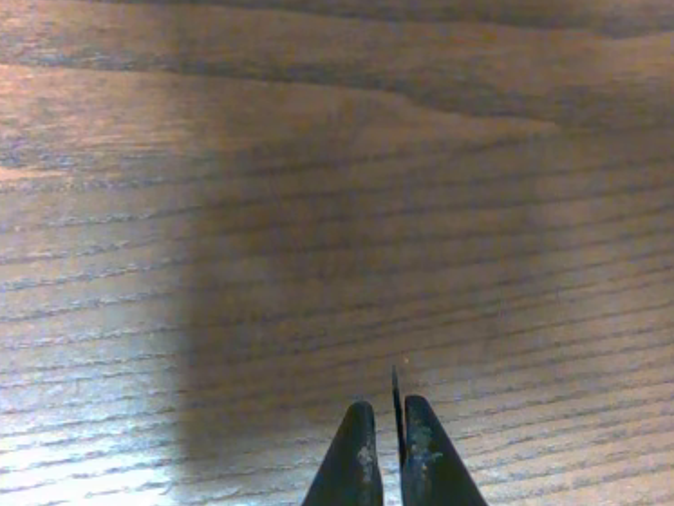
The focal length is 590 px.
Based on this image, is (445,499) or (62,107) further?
(62,107)

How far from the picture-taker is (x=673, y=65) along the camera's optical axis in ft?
0.420

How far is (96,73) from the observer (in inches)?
4.69

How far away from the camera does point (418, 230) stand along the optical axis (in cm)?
12.3

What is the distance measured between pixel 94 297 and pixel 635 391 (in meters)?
0.115

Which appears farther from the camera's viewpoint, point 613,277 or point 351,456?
point 613,277

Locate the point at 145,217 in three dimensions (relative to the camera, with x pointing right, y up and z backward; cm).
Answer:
(-3.8, 0.7, -11.9)

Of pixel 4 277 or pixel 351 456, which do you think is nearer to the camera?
pixel 351 456

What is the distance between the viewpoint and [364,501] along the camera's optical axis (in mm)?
65

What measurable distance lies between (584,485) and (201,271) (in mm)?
93

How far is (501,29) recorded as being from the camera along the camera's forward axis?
4.94 inches

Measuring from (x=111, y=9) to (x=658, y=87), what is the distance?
12.0 centimetres

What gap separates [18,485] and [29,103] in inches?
2.90

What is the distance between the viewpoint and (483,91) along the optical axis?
12.5 centimetres

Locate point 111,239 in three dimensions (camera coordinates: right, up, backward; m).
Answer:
(-0.044, 0.003, -0.119)

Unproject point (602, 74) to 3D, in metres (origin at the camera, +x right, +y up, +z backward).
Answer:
(0.060, 0.040, -0.127)

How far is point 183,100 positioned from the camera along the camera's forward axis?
0.395ft

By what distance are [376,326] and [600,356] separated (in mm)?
50

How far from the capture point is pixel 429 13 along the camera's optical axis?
0.124 metres

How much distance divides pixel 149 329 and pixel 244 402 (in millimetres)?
24

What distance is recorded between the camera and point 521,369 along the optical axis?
0.123 m
